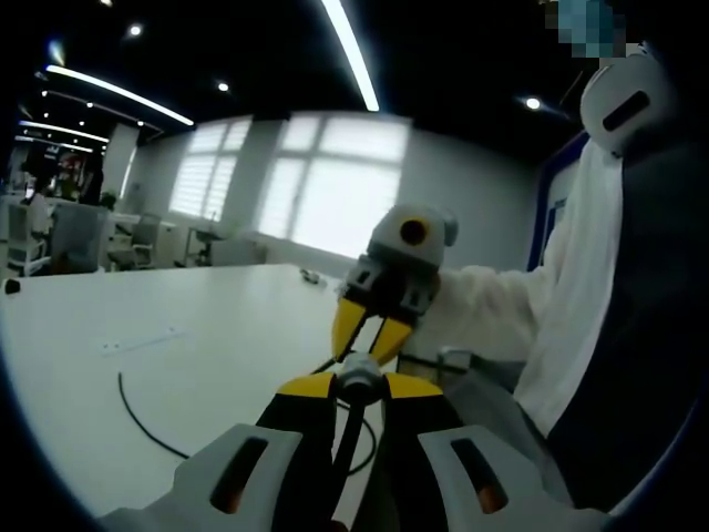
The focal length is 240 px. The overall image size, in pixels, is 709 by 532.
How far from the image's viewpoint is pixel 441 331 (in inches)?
12.00

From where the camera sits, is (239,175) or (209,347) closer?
(209,347)

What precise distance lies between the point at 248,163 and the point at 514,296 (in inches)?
134.03

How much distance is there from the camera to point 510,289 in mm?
292

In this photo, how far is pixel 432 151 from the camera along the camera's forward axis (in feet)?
7.469

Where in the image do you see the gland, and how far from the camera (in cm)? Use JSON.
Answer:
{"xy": [357, 377], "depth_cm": 9.6}

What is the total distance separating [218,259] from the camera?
1394 mm

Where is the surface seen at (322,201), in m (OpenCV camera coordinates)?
(-0.393, -0.755, 2.616)

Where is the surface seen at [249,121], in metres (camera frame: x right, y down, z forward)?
(-1.619, -2.196, 2.782)

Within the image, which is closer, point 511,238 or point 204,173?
point 511,238

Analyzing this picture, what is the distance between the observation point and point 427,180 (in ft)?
7.594

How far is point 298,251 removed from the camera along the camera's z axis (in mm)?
2713

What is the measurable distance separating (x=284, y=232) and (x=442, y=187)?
1898 mm

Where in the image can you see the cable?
(347, 444)

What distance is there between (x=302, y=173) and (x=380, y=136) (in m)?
1.027

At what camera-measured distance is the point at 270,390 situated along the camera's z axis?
1.444 ft

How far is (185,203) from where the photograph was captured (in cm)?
310.9

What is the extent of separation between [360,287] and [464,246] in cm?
235.4

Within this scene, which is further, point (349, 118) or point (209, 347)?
point (349, 118)
